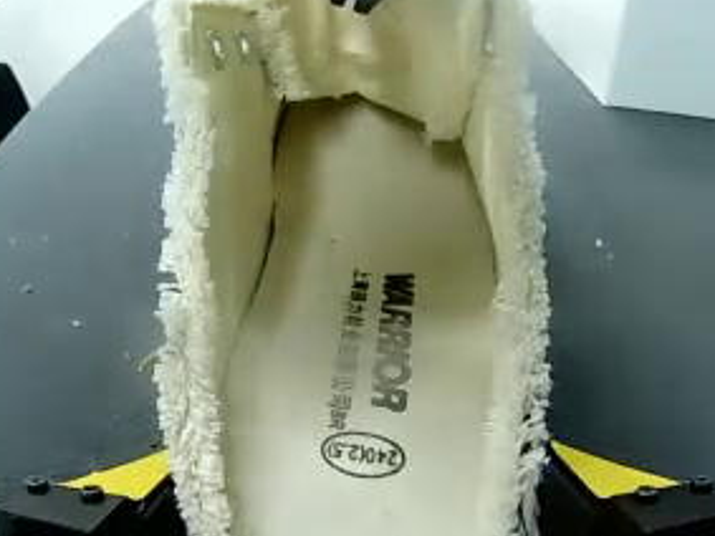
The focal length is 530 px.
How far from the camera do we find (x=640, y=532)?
64 millimetres

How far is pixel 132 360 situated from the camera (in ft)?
0.521

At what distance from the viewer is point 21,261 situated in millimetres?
194

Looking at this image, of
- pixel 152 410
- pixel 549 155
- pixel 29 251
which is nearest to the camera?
pixel 152 410

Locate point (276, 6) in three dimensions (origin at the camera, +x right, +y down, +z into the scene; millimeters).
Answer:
(-22, -68, 127)

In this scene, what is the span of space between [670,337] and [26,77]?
5.909ft

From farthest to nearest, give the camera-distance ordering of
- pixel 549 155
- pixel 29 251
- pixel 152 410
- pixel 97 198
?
pixel 549 155 > pixel 97 198 > pixel 29 251 > pixel 152 410

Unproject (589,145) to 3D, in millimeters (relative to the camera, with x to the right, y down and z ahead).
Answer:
(124, -66, 262)

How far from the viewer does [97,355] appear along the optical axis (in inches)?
6.28

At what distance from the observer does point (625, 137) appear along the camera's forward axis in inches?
10.65

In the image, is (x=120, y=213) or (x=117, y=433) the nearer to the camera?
(x=117, y=433)

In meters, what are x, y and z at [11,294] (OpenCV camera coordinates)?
(-0.138, 0.011, 0.180)

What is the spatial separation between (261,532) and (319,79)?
118 mm

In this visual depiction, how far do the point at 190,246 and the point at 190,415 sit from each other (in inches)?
1.23

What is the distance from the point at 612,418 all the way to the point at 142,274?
168 mm

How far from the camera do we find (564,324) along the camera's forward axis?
6.71 inches

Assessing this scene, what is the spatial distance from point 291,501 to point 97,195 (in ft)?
0.626

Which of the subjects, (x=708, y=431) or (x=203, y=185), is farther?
(x=708, y=431)

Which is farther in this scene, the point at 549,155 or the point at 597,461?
the point at 549,155

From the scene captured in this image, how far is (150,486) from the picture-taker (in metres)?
0.088

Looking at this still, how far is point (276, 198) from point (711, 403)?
151 millimetres

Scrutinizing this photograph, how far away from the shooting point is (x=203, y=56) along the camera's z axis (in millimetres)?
108

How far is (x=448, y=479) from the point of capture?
0.095m
